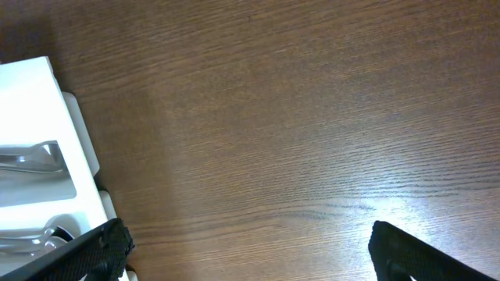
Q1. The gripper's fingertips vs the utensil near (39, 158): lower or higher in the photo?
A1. lower

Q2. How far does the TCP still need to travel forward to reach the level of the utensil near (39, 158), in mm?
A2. 153 mm

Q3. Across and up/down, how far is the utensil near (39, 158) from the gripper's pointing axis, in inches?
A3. left by 8.5 in / down by 2.1 in

